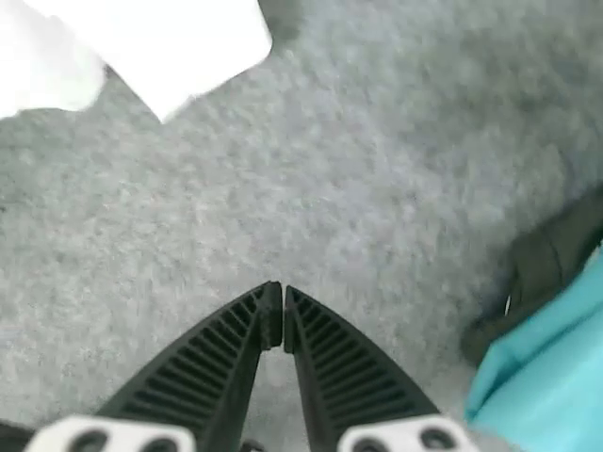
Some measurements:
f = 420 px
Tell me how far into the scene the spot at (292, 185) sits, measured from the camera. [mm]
213 mm
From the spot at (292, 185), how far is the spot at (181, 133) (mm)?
59 mm
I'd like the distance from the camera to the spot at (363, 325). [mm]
244 mm
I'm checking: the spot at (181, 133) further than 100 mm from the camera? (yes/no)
yes
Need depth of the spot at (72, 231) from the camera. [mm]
222 mm
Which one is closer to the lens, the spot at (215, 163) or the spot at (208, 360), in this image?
the spot at (208, 360)
